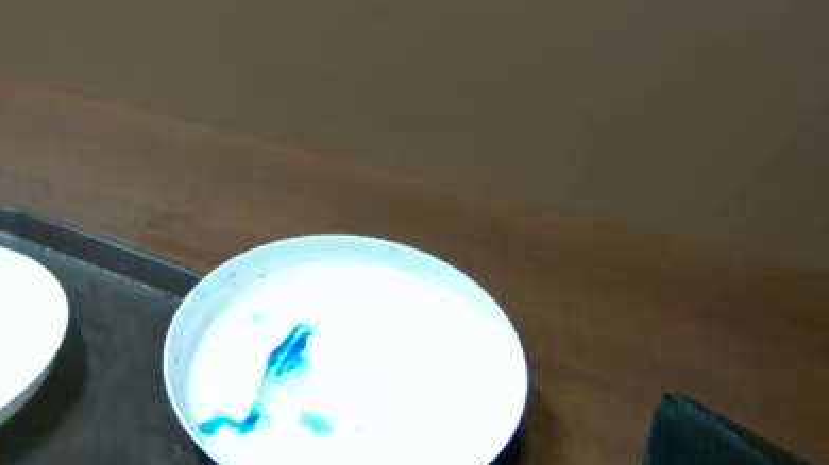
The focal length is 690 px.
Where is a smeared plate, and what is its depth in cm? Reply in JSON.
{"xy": [347, 372], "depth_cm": 36.6}
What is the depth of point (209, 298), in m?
0.390
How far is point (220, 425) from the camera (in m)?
0.329
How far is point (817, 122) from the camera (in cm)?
50.9
